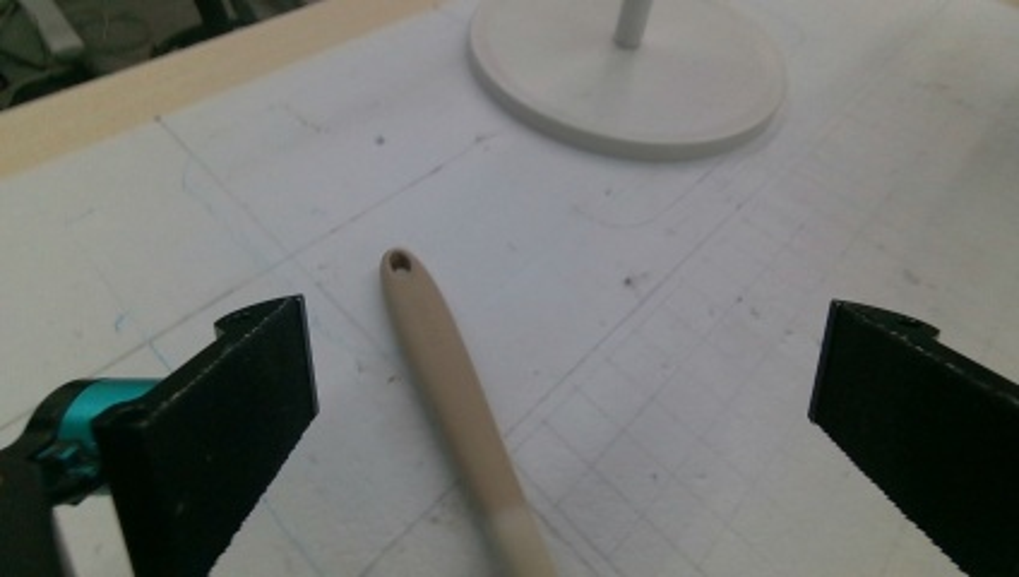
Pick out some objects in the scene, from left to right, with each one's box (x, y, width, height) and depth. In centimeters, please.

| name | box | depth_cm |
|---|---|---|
| beige utensil handle | [380, 250, 175, 327] | 20.7 |
| white round stand base | [469, 0, 317, 161] | 32.5 |

